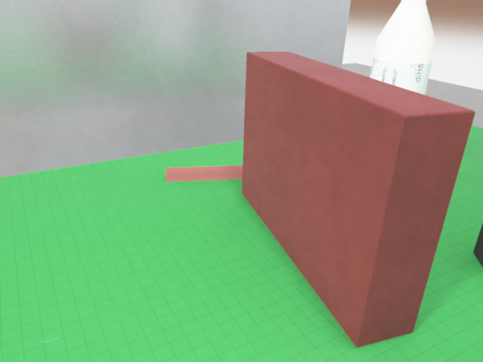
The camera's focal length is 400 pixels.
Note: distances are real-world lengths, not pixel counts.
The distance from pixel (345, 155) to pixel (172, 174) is 0.25 m.
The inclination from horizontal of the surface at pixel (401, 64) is 89 deg.
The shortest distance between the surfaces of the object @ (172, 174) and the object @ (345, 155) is 0.03 m.
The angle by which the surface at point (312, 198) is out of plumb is 0 deg.
